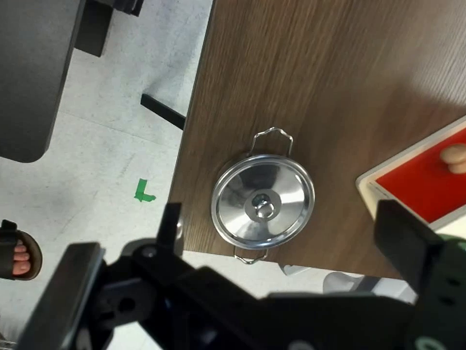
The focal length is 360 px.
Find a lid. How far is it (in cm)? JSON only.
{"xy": [262, 195], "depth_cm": 31.9}
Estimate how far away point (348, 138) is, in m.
0.34
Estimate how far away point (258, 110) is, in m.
0.32
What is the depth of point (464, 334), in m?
0.07
